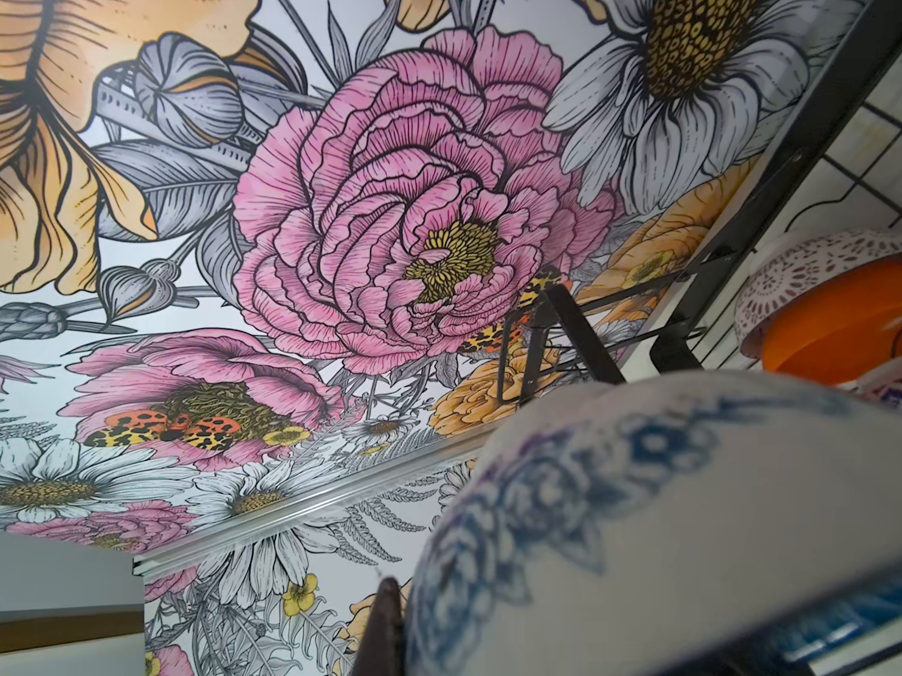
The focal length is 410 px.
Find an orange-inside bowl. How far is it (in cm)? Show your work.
Location: (830, 336)
Opposite edges: (855, 270), (890, 358)
Apparent size = sqrt((890 - 855)^2 + (358 - 270)^2) = 95 px
Physical size: about 6.3 cm
Distance = focal length * physical size / apparent size = 410 * 6.3 / 95 = 27.2 cm
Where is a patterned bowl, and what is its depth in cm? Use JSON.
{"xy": [818, 260], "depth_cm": 26.8}
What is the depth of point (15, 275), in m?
0.264
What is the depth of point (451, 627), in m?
0.064
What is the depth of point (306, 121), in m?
0.239
